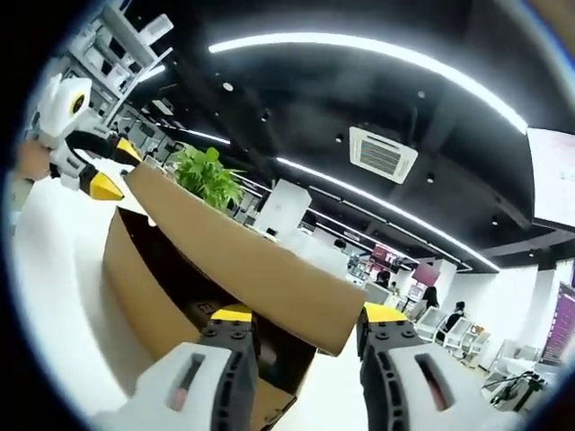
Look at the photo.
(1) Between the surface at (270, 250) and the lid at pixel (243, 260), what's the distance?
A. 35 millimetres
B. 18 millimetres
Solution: B
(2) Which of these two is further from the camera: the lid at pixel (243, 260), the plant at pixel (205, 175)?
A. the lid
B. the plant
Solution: B
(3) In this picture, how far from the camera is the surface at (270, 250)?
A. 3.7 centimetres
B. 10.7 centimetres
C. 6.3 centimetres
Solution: B
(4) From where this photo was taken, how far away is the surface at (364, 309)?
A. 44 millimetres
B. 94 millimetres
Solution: B
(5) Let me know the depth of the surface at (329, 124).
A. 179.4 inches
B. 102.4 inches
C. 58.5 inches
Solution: B
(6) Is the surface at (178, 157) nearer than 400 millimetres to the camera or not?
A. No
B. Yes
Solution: A
